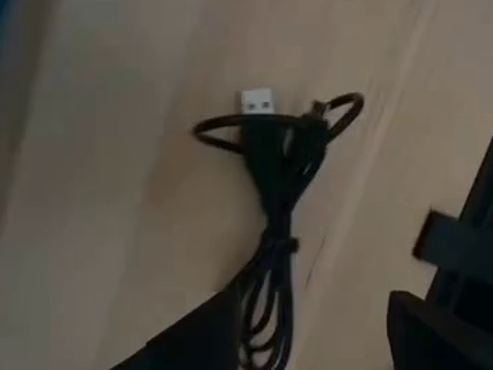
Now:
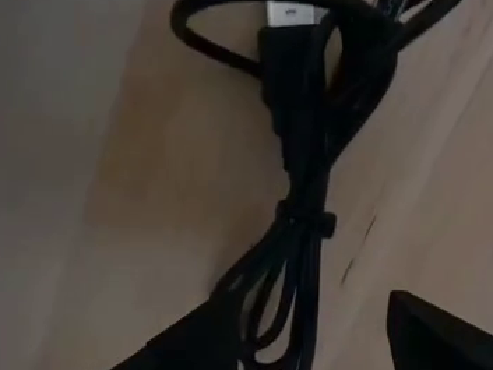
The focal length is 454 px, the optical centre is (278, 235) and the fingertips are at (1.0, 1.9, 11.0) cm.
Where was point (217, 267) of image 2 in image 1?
[222, 273]
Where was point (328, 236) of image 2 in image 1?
[295, 251]
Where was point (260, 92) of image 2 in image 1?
[244, 164]
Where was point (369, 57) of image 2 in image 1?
[309, 148]
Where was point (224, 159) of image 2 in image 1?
[221, 203]
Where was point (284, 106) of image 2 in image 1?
[261, 170]
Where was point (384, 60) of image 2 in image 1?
[319, 149]
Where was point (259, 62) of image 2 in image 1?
[241, 144]
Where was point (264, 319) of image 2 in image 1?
[256, 313]
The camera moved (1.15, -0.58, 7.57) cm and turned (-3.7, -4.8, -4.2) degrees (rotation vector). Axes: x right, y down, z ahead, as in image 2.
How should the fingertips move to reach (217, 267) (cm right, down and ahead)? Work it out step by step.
Same point in image 1: (222, 273)
Lens distortion: small
Without the rotation = (222, 273) rotated by (3.7, 4.8, 4.2) degrees = (259, 241)
Parallax in x = 259 - 217 = 42 px
Pixels from centre = 259 - 278 = -19 px
Depth = (focal length · move right - pixels from centre · move ahead) / parallax = (454 · 1.15 - (-19) · 7.57) / 42 = (522.1 - (-143.83)) / 42 = 665.93 / 42 = 15.9 cm
Right of the camera = (x - centre x) · depth / focal length = (217 - 278) · 15.9 / 454 = -2.1 cm
Down from the camera = (y - centre y) · depth / focal length = (267 - 235) · 15.9 / 454 = 1.1 cm
From the fingertips = (right, down, depth) - fingertips = (-2.1, 1.1, 15.9) - (1.0, 1.9, 11.0) = (-3.1, -0.8, 4.9) cm
Between the fingers? no
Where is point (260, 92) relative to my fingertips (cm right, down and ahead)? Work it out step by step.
Same point in image 1: (244, 164)
Lens distortion: small
Without the rotation = (244, 164) rotated by (3.7, 4.8, 4.2) degrees = (288, 133)
Parallax in y = 133 - 92 = 41 px
Pixels from centre = 133 - 235 = -102 px
Depth = (focal length · move down - pixels from centre · move ahead) / parallax = (454 · (-0.58) - (-102) · 7.57) / 41 = (-263.32 - (-772.14)) / 41 = 508.82 / 41 = 12.4 cm
Right of the camera = (x - centre x) · depth / focal length = (260 - 278) · 12.4 / 454 = -0.5 cm
Down from the camera = (y - centre y) · depth / focal length = (92 - 235) · 12.4 / 454 = -3.9 cm
From the fingertips = (right, down, depth) - fingertips = (-0.5, -3.9, 12.4) - (1.0, 1.9, 11.0) = (-1.5, -5.8, 1.4) cm
Between the fingers? no
